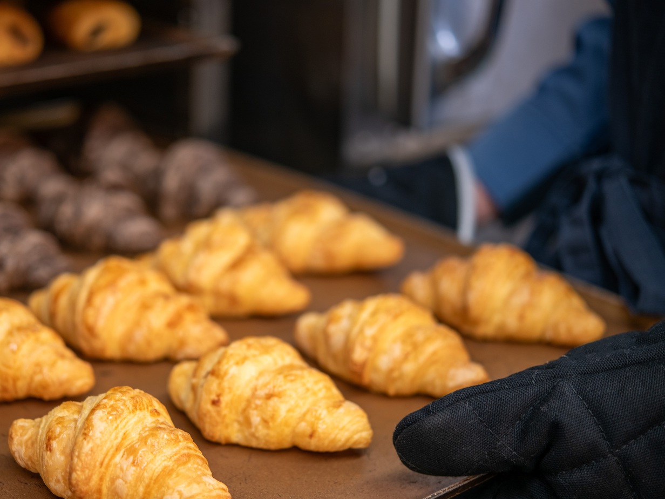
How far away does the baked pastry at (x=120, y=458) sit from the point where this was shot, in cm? 78.3
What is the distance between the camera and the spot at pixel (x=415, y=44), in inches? 52.8
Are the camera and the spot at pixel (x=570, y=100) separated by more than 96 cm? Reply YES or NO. YES.
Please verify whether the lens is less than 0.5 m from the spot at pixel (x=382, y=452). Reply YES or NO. NO.
